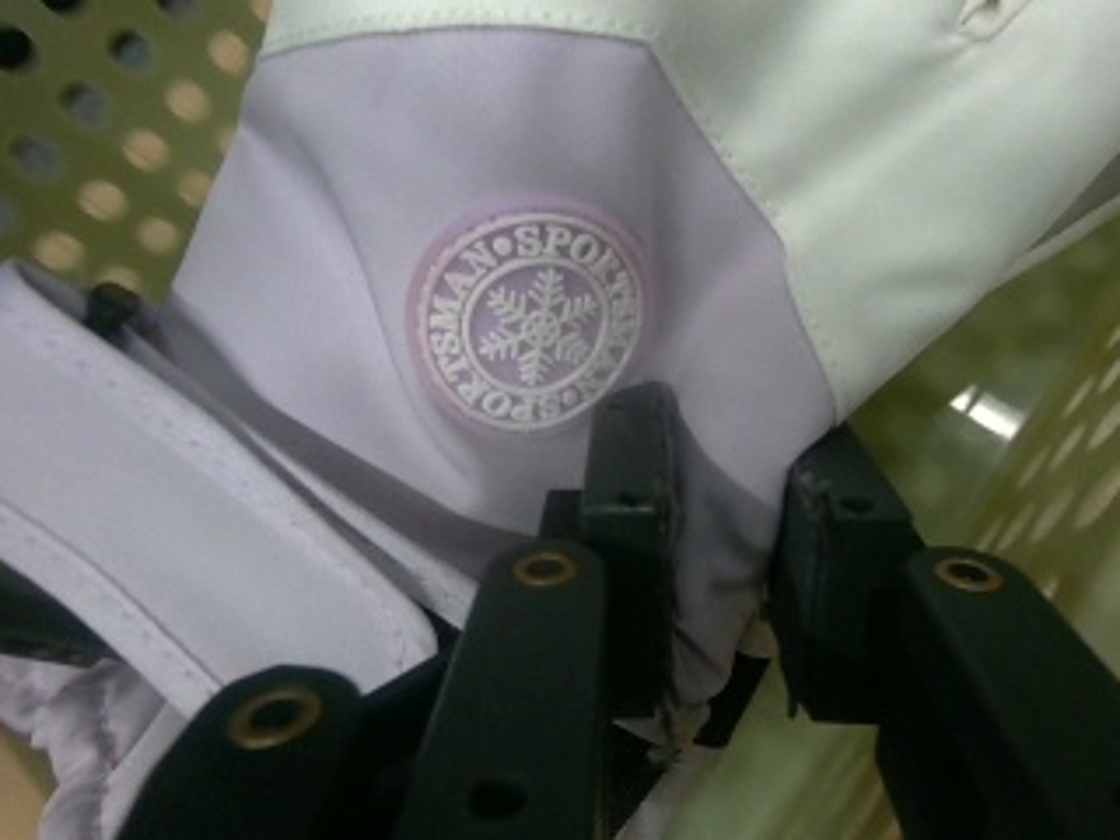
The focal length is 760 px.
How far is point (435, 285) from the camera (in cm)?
8.6
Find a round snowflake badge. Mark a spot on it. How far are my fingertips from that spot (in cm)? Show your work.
Where the fingertips would meet: pixel (696, 463), depth: about 11.2 cm
Round snowflake badge: pixel (530, 320), depth: about 8.8 cm
Forward = object depth - fingertip depth = 8.8 - 11.2 = -2.4 cm
Right of the fingertips: about -2.1 cm
Down from the fingertips: about -1.8 cm
Total distance = sqrt(forward^2 + right^2 + down^2) = sqrt((-2.4)^2 + (-2.1)^2 + (-1.8)^2) = 3.7 cm
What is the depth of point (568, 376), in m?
0.089
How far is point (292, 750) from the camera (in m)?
0.052
